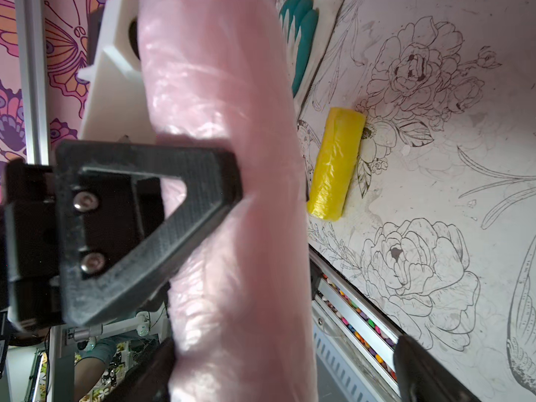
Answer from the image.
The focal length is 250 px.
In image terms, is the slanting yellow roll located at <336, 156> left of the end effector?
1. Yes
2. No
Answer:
2
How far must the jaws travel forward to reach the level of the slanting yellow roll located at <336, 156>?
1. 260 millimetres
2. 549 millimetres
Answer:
1
